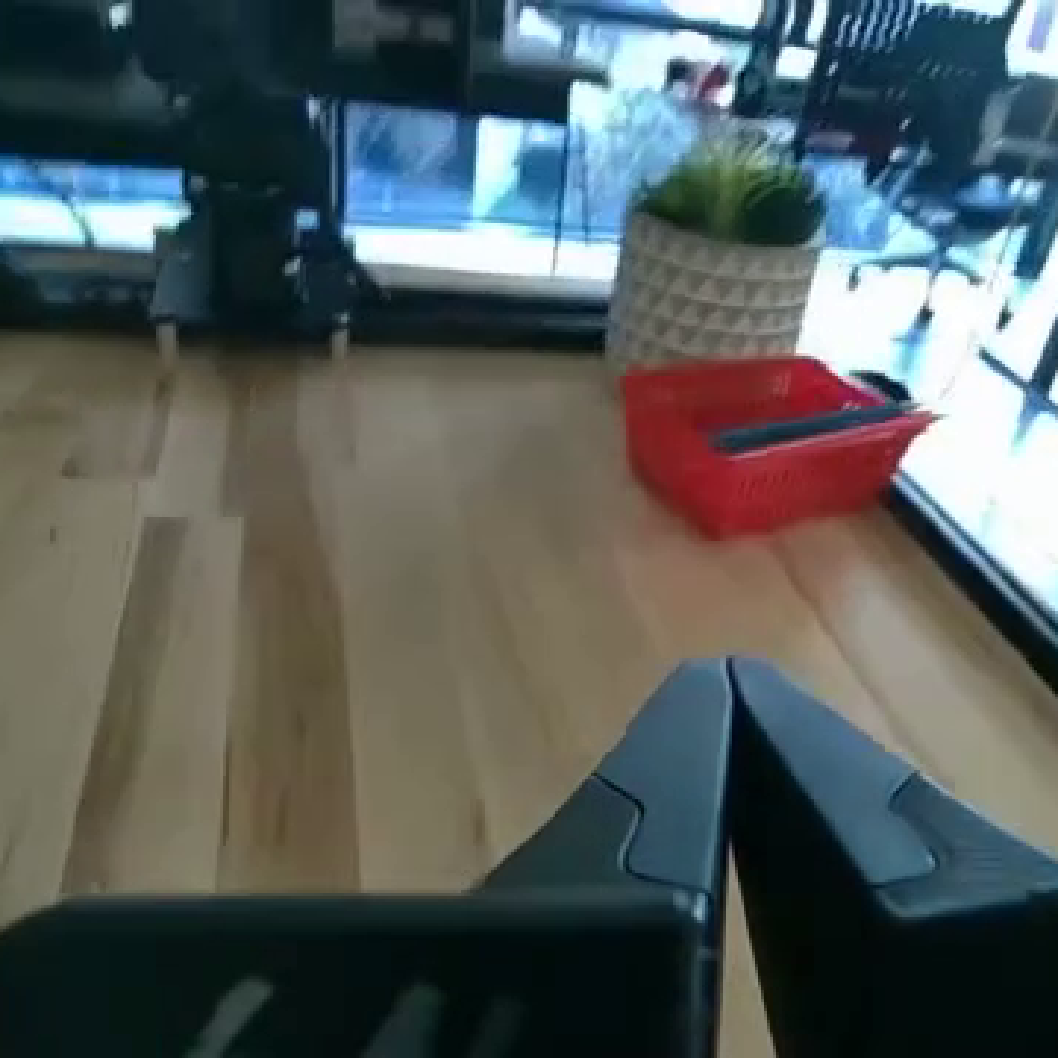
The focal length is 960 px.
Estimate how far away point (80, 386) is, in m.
0.549
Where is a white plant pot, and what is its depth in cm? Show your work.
Position in the image: (706, 295)
Edge pixels: (615, 289), (804, 317)
Apparent span = sqrt((804 - 615)^2 + (317 - 289)^2) = 191 px
True span ≈ 12.3 cm
Distance from the camera = focal length * true span / apparent span = 960 * 12.3 / 191 = 61.8 cm
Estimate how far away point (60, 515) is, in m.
0.442
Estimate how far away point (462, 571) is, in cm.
45.9
